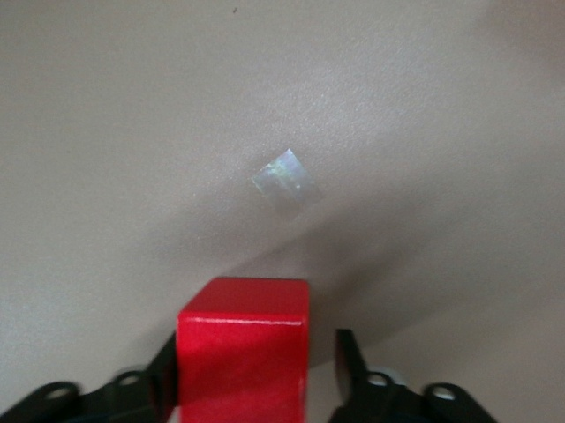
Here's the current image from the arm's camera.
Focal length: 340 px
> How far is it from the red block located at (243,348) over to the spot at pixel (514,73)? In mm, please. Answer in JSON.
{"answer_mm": 164}
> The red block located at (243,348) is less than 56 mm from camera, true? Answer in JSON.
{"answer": false}
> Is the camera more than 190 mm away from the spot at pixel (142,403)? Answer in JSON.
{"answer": false}
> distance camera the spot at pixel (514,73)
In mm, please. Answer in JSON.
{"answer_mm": 151}
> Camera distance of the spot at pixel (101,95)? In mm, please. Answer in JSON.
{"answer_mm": 162}
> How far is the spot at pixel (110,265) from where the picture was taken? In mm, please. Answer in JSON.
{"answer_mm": 170}
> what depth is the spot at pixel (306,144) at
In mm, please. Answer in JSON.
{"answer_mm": 159}
